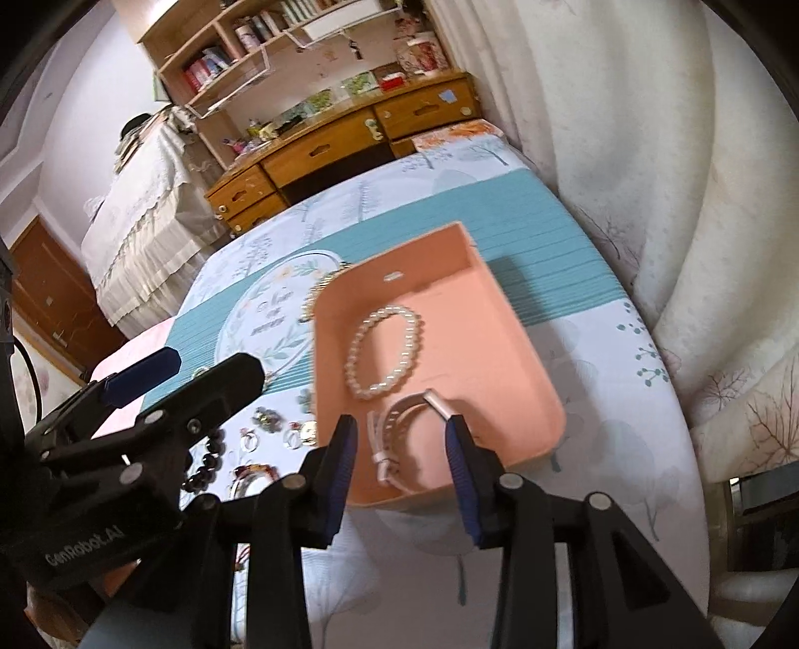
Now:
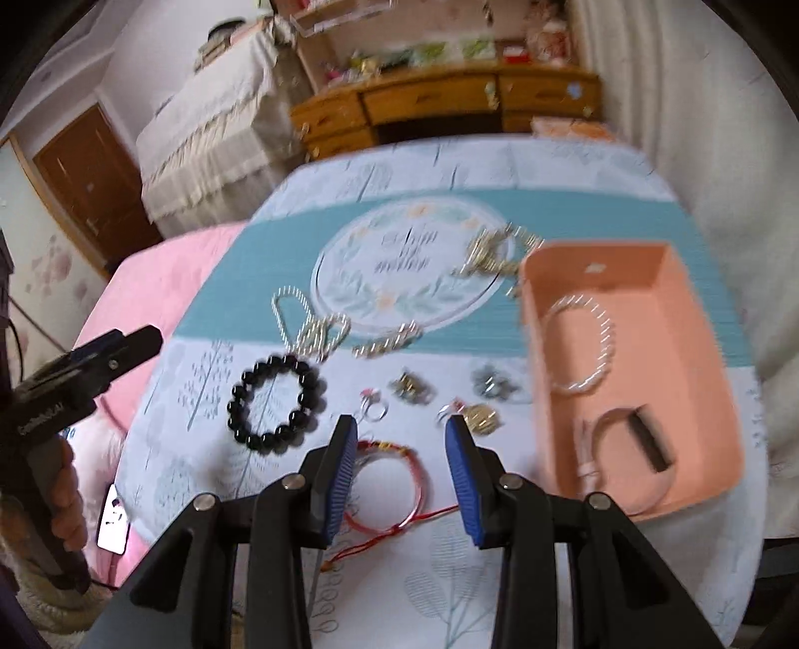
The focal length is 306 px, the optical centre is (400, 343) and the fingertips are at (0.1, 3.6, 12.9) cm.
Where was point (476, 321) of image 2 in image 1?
[311, 355]
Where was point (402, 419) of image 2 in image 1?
[267, 444]
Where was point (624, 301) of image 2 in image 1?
[439, 293]
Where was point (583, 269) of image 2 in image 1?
[383, 281]
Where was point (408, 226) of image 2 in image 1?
[275, 290]
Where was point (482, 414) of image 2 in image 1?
[309, 428]
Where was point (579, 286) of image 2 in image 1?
[389, 297]
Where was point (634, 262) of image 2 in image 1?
[435, 253]
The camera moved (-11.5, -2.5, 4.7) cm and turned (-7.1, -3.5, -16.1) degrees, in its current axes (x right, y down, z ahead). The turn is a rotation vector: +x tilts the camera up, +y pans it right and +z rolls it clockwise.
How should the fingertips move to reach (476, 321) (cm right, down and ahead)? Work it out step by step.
Match in image 1: (311, 355)
Lens distortion: small
With the camera's turn undone = (311, 355) rotated by (7.1, 3.5, 16.1) degrees = (336, 295)
Disparity in x = 336 - 476 = -140 px
Pixels from centre = 336 - 400 = -64 px
Depth = (focal length * move right - pixels from centre * move ahead) / disparity = (306 * (-11.5) - (-64) * 4.7) / (-140) = (-3519 - (-300.8)) / (-140) = -3218.2 / (-140) = 23.0 cm
Right of the camera = (x - centre x) * depth / focal length = (476 - 400) * 23.0 / 306 = 5.7 cm
Down from the camera = (y - centre y) * depth / focal length = (321 - 343) * 23.0 / 306 = -1.7 cm
From the fingertips = (right, down, depth) - fingertips = (5.7, -1.7, 23.0) - (0.1, 3.6, 12.9) = (5.6, -5.3, 10.1) cm
Between the fingers? no
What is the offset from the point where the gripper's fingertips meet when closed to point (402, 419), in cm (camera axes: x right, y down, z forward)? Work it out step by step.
Match in image 1: (267, 444)
Lens distortion: too large to triangulate
Estimated depth ~ 19.6 cm
Right of the camera = (x - centre x) * depth / focal length = (402 - 400) * 19.6 / 306 = 0.1 cm
Down from the camera = (y - centre y) * depth / focal length = (419 - 343) * 19.6 / 306 = 4.9 cm
From the fingertips = (right, down, depth) - fingertips = (0.1, 4.9, 19.6) - (0.1, 3.6, 12.9) = (0.0, 1.3, 6.7) cm
Between the fingers? no
